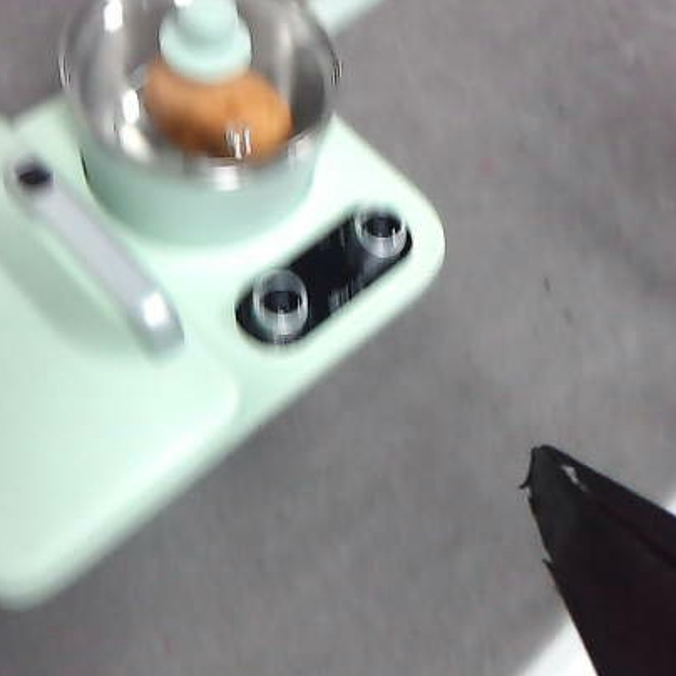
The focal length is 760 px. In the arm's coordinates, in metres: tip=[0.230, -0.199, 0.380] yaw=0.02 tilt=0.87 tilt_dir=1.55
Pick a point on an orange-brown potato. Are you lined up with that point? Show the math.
Orange-brown potato: pixel (191, 111)
Where the gripper would land if lowered vertically: (225, 654)
Gap right in the image ≈ -0.023 m
Gap up in the image ≈ 0.263 m
Image right, in the arm's axes = (cos(yaw), sin(yaw)) = (cos(0.02), sin(0.02)) = (1.000, 0.020)
Image up, in the arm's axes = (-sin(yaw), cos(yaw)) = (-0.020, 1.000)
Move = gap right × image right + gap up × image up = -0.023 × (1.000, 0.020) + 0.263 × (-0.020, 1.000) = (-0.028, 0.263) m
New position = tip + move = (0.230, -0.199) + (-0.028, 0.263) = (0.202, 0.064) m
Length of the move = √((-0.028)² + 0.263²) = 0.264 m
Lined up (within 0.02 m)? 0.264 ≥ 0.02, so no
